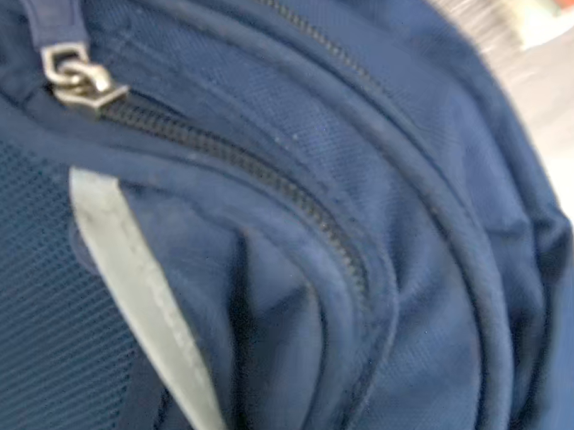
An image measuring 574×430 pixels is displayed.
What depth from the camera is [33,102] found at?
0.09m

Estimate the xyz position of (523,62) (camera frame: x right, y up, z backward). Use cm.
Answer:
(9.2, 5.6, -17.0)

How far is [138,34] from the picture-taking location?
88 millimetres

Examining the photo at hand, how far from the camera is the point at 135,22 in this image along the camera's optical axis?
0.292 feet

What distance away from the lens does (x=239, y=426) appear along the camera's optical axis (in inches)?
3.06

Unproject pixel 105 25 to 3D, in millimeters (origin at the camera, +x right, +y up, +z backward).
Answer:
(-39, 39, -88)

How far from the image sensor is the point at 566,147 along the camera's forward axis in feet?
0.57

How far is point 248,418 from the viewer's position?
0.08 metres

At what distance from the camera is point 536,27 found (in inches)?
6.62

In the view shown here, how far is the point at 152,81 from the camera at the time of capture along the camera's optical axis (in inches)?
3.43

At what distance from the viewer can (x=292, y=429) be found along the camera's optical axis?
7.9 cm
